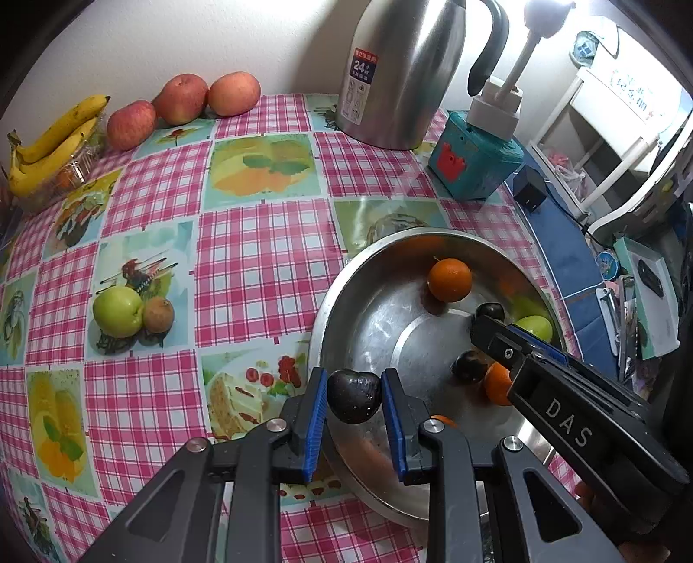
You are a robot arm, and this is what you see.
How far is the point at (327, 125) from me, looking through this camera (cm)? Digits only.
29.1

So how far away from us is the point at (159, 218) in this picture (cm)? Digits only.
19.6

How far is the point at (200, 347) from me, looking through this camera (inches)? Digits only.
6.6

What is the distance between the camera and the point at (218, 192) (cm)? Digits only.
21.7

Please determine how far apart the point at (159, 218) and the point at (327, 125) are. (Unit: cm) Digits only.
23.6

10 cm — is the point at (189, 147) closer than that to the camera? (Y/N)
N

